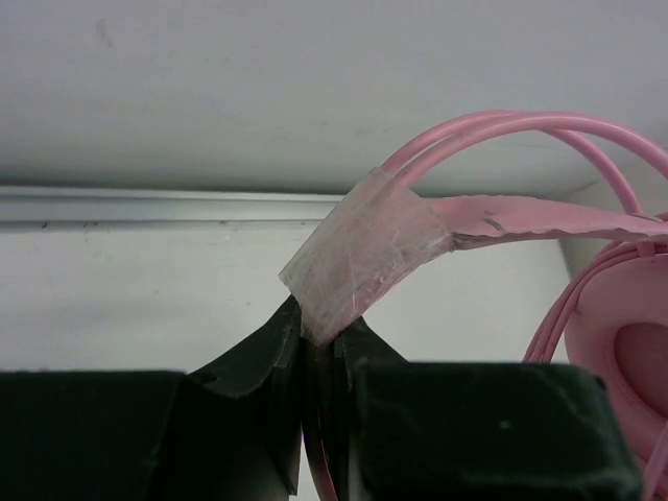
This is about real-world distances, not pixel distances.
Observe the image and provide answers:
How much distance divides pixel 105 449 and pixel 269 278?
0.51m

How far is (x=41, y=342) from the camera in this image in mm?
400

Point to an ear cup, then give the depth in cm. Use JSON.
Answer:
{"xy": [621, 355], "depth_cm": 17.3}

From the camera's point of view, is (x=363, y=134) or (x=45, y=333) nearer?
(x=45, y=333)

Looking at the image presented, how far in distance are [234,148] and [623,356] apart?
43.2 centimetres

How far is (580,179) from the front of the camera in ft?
2.70

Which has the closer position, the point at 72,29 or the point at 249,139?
the point at 72,29

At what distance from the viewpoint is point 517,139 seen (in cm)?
60.9

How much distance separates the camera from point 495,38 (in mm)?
383

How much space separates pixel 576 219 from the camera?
11.6cm

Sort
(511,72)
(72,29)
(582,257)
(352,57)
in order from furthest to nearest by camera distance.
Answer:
(582,257) → (511,72) → (352,57) → (72,29)

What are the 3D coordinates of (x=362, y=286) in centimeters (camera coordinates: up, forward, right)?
(-0.8, 10.5, 0.7)

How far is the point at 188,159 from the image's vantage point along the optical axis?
0.49 metres

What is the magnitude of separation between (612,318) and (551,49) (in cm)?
36.5

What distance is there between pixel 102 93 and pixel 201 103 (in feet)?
0.28

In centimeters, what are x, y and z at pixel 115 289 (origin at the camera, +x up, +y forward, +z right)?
(-3.7, 44.6, -24.4)

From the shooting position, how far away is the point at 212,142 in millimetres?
465

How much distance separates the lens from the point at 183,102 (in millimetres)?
390
